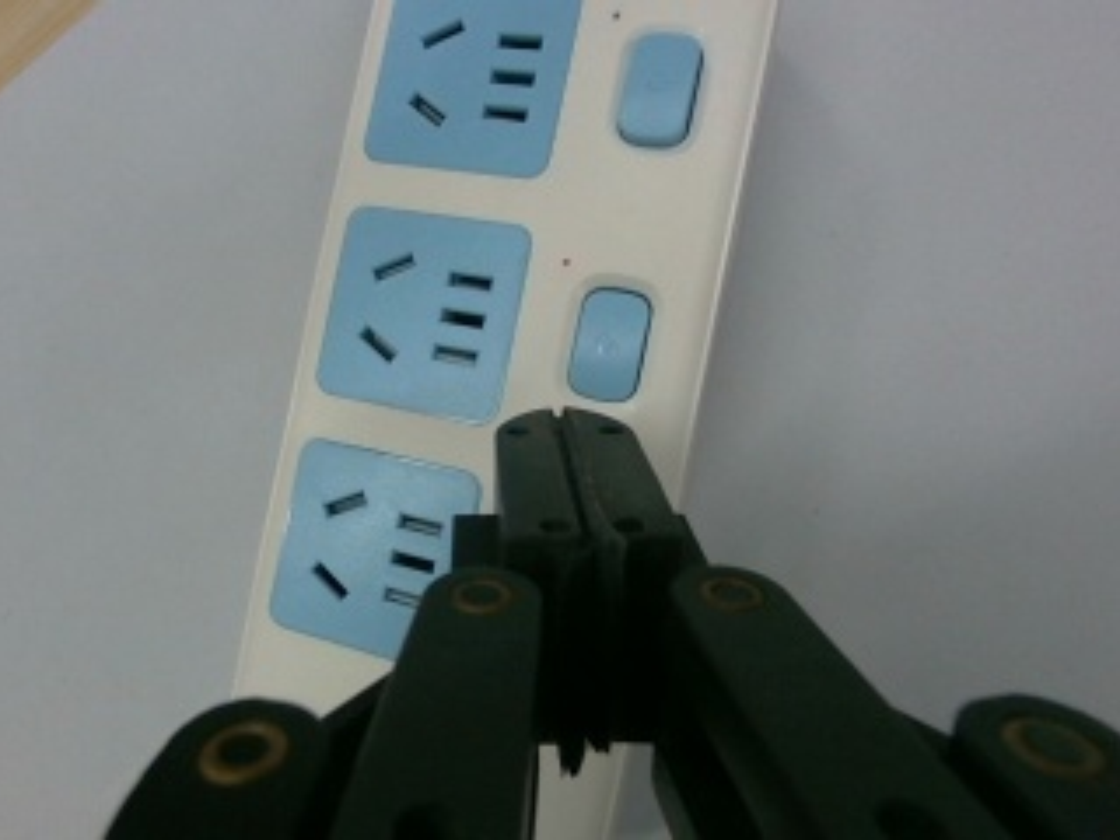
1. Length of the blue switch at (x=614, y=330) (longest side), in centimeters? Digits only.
2
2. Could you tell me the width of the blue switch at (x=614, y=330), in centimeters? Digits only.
1
